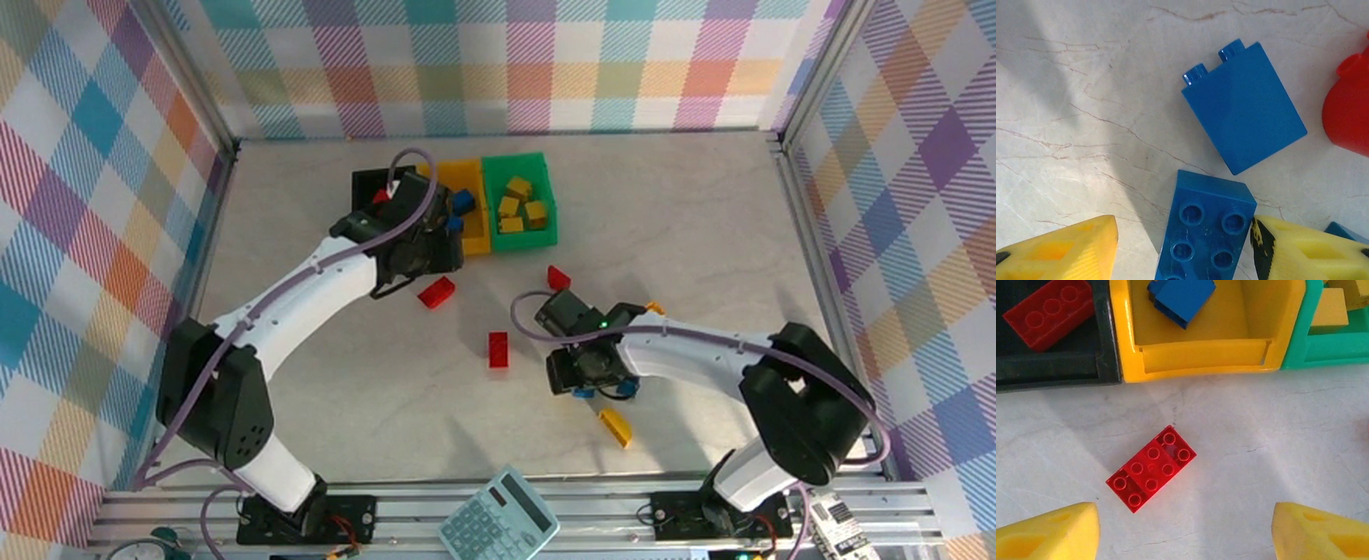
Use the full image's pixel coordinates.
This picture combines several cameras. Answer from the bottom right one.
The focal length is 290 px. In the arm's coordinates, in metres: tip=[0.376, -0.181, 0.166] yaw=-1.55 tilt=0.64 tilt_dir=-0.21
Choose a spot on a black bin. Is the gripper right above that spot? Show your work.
Black bin: at (1033, 364)
Spot straight below the gripper: (1157, 484)
Offset right in the picture ≈ -0.084 m
Offset up in the picture ≈ 0.082 m
Picture right, in the arm's axes = (cos(yaw), sin(yaw)) = (cos(-1.55), sin(-1.55)) = (0.021, -1.000)
Picture up, in the arm's axes = (-sin(yaw), cos(yaw)) = (1.000, 0.021)
Move = offset right · picture right + offset up · picture up = -0.084 · (0.021, -1.000) + 0.082 · (1.000, 0.021) = (0.080, 0.086) m
Goal = tip + move = (0.376, -0.181) + (0.080, 0.086) = (0.456, -0.095) m
Distance to move = √(0.080² + 0.086²) = 0.117 m
Lined up (within 0.02 m)? 0.117 ≥ 0.02, so no
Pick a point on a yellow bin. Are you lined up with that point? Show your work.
Yellow bin: at (1203, 353)
Spot straight below the gripper: (1157, 484)
Offset right in the picture ≈ 0.030 m
Offset up in the picture ≈ 0.092 m
Picture right, in the arm's axes = (cos(yaw), sin(yaw)) = (cos(-1.55), sin(-1.55)) = (0.021, -1.000)
Picture up, in the arm's axes = (-sin(yaw), cos(yaw)) = (1.000, 0.021)
Move = offset right · picture right + offset up · picture up = 0.030 · (0.021, -1.000) + 0.092 · (1.000, 0.021) = (0.093, -0.028) m
Goal = tip + move = (0.376, -0.181) + (0.093, -0.028) = (0.469, -0.209) m
Distance to move = √(0.093² + (-0.028)²) = 0.097 m
Lined up (within 0.02 m)? 0.097 ≥ 0.02, so no
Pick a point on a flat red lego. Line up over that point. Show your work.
Flat red lego: at (1153, 468)
Spot straight below the gripper: (1157, 484)
Offset right in the picture ≈ -0.004 m
Offset up in the picture ≈ 0.012 m
Picture right, in the arm's axes = (cos(yaw), sin(yaw)) = (cos(-1.55), sin(-1.55)) = (0.021, -1.000)
Picture up, in the arm's axes = (-sin(yaw), cos(yaw)) = (1.000, 0.021)
Move = offset right · picture right + offset up · picture up = -0.004 · (0.021, -1.000) + 0.012 · (1.000, 0.021) = (0.012, 0.004) m
Goal = tip + move = (0.376, -0.181) + (0.012, 0.004) = (0.388, -0.177) m
Distance to move = √(0.012² + 0.004²) = 0.013 m
Lined up to begin with (within 0.02 m)? 0.013 < 0.02, so yes
